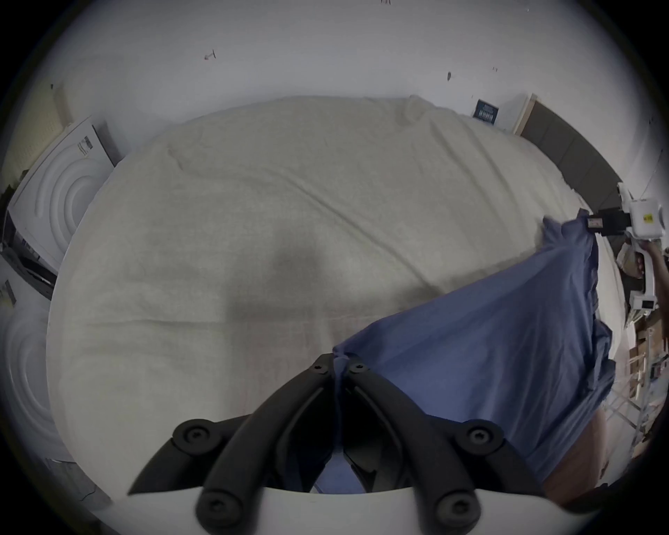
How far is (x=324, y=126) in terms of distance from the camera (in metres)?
0.358

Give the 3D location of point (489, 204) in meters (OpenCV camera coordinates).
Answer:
(0.266, -0.109, 0.264)

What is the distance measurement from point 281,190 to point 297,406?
0.245 metres

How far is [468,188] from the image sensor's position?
0.909 feet

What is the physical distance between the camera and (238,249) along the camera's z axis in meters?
0.200

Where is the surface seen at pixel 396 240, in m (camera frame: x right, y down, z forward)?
(0.068, -0.031, 0.213)

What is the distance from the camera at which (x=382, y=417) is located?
0.177 feet

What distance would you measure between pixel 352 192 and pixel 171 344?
277 mm

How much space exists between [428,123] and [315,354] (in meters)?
0.615

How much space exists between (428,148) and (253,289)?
412 millimetres

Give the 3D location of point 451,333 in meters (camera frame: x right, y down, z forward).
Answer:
(0.104, 0.059, 0.152)

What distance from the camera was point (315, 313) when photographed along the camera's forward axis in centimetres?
17.4

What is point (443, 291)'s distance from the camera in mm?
187

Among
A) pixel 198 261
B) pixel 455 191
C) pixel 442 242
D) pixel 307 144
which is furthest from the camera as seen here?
pixel 307 144

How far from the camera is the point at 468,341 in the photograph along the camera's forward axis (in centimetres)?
15.6

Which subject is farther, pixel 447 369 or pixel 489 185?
pixel 489 185

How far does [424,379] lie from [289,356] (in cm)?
11.7

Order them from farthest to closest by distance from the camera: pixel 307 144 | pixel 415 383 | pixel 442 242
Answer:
1. pixel 307 144
2. pixel 442 242
3. pixel 415 383

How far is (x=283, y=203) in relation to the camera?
0.232 m

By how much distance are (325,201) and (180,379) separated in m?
0.256

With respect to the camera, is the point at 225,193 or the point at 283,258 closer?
the point at 283,258

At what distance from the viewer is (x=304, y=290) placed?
0.600 ft

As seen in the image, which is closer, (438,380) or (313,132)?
(438,380)
